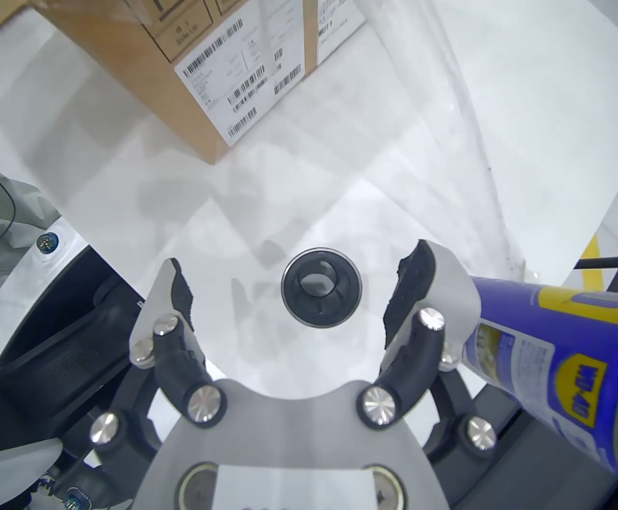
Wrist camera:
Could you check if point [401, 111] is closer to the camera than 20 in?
yep

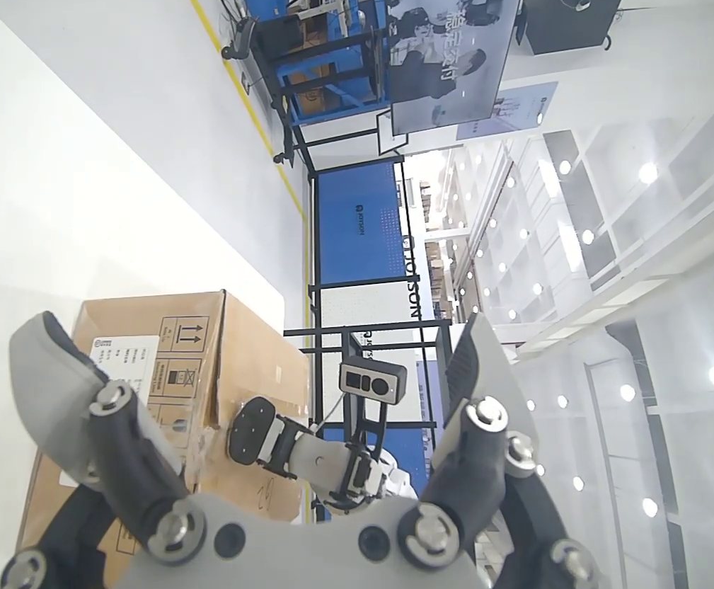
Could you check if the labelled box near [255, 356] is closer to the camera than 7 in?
nope

